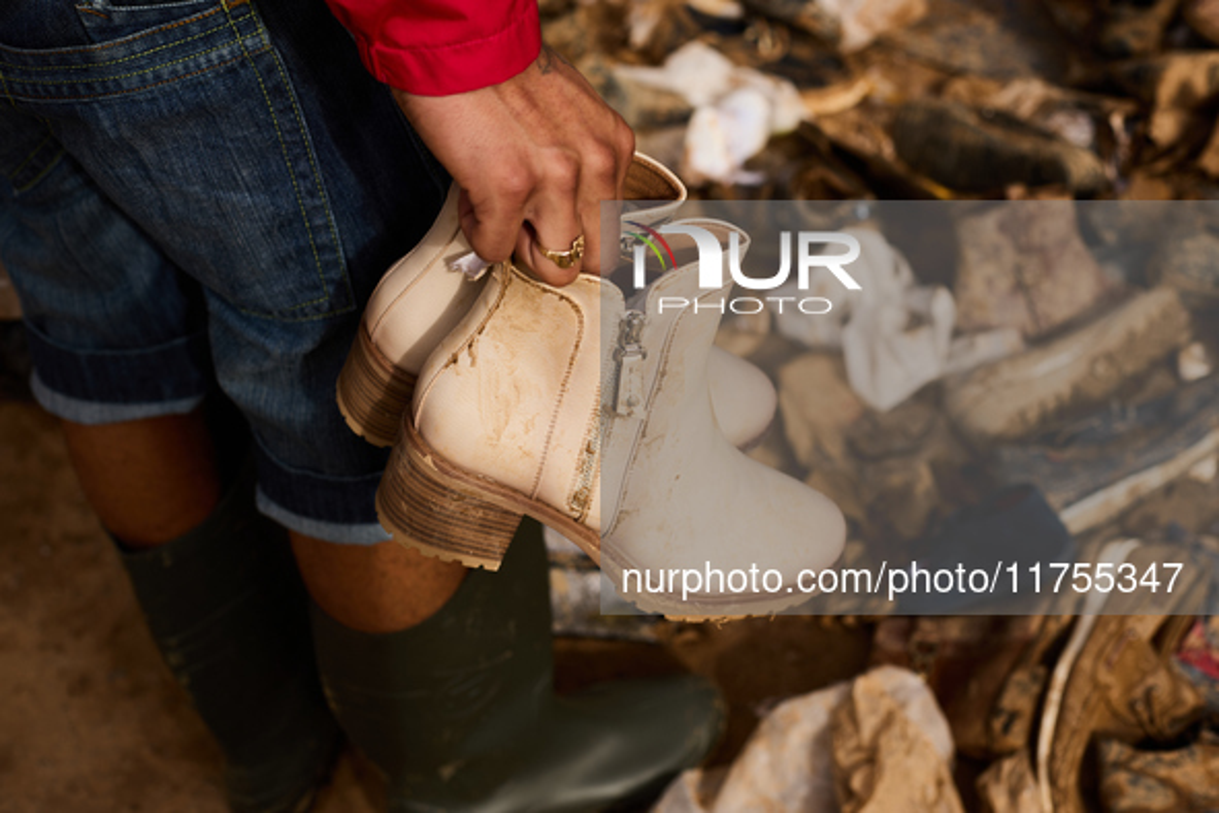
In the real world, how wide is the pair of white ankle boots in mm? Roughly is fine. About 274mm
Calculate the distance from the pair of white ankle boots at 582,424 to the boot sole at 493,521. Measure in mm. Roughly is fine. About 84mm
Looking at this photo, what's the depth of the boot sole at 493,521 in mm? Roughly is fine. About 696mm
